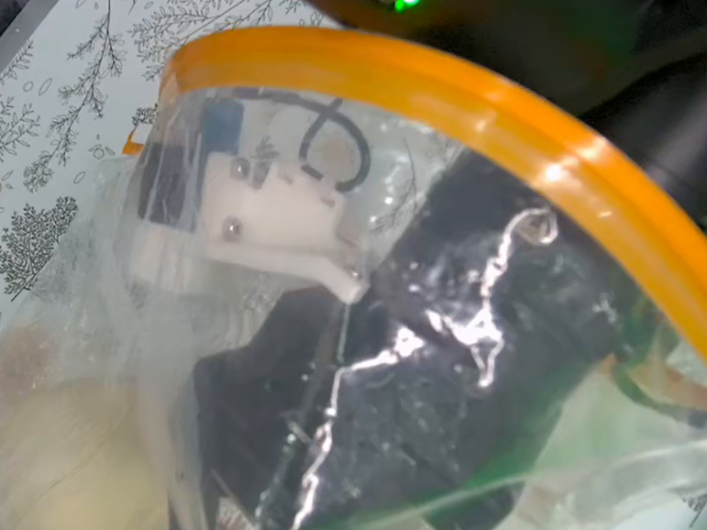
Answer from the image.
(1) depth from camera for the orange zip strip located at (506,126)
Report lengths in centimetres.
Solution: Estimated at 9.6 centimetres.
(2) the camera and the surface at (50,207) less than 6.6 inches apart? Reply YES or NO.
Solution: NO.
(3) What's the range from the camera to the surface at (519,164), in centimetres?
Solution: The depth is 9.8 centimetres.
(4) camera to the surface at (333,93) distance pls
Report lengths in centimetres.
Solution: I'd estimate 9.7 centimetres.
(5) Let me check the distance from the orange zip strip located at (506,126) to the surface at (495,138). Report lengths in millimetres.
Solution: About 2 millimetres apart.
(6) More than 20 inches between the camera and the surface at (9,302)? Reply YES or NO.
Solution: NO.
